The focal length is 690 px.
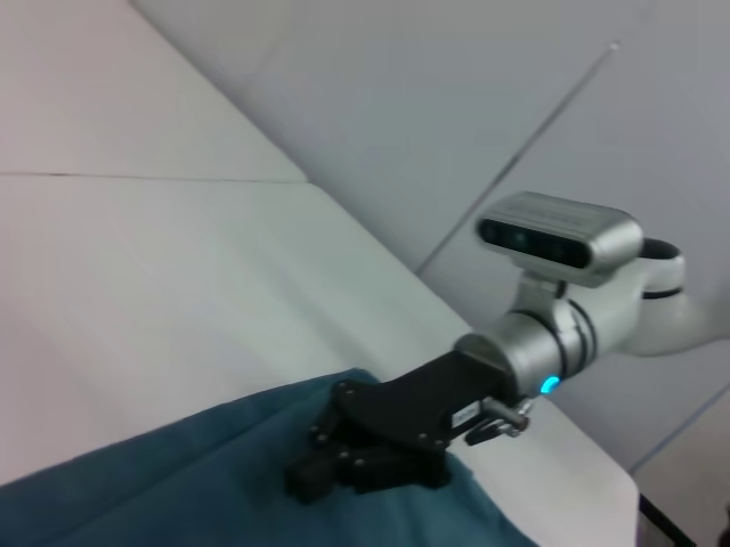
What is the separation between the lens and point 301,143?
1.033m

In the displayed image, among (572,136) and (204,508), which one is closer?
(204,508)

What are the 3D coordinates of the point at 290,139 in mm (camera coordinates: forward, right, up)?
(1039, -100, 209)

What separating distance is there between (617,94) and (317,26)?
1.391 ft

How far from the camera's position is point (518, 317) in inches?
18.73

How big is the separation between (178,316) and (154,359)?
63 mm

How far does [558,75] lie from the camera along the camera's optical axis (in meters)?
0.883

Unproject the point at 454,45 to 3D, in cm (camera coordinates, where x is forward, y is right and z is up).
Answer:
(92.8, 12.9, 31.1)

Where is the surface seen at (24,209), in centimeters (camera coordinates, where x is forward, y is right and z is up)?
(50.8, -24.1, 5.1)

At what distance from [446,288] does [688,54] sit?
1.350ft

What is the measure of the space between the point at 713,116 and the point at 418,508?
23.93 inches

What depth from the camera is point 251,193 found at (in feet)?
2.673

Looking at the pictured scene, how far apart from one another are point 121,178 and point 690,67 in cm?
65.4

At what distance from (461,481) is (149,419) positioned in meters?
0.258

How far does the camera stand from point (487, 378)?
430 millimetres

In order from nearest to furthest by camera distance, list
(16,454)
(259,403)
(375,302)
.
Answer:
(16,454), (259,403), (375,302)

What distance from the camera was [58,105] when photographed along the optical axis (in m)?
0.673

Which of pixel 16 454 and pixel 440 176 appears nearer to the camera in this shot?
pixel 16 454

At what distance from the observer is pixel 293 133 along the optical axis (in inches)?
40.79

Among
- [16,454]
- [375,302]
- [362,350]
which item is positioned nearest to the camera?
[16,454]

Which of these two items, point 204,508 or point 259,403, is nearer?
point 204,508

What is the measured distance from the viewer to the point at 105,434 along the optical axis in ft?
1.274

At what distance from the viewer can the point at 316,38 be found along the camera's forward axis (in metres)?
1.003
